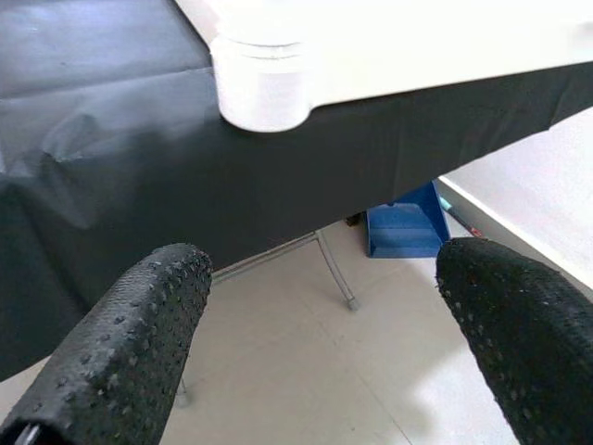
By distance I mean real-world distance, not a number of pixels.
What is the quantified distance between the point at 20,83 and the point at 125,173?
0.376 ft

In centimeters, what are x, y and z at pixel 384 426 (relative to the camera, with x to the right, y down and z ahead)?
(18.0, 43.4, 80.0)

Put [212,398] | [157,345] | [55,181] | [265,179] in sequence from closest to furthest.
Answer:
[157,345]
[55,181]
[265,179]
[212,398]

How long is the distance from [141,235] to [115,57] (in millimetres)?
156

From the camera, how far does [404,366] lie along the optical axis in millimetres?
883

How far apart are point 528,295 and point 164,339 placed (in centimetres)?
6.7

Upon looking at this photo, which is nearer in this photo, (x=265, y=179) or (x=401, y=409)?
(x=265, y=179)

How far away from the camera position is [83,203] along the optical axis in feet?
0.719

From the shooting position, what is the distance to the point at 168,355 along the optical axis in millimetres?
71

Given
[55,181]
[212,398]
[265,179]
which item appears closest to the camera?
[55,181]

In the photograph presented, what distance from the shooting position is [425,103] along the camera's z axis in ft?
1.013

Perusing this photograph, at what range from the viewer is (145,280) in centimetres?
7.3

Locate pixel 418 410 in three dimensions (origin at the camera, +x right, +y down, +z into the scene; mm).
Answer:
(261, 412, 825)

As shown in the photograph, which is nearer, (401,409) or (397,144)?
(397,144)

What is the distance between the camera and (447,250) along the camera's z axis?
0.096m

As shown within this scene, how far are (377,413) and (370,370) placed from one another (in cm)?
9.2

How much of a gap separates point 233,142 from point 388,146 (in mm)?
140

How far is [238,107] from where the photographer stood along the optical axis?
23.8cm

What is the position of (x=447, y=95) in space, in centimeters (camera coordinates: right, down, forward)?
(12.4, -10.5, 31.6)

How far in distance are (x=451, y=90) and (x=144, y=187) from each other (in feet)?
0.822

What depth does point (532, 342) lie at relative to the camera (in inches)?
2.60

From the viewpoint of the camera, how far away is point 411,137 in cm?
32.9

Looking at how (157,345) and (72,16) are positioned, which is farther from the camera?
(72,16)
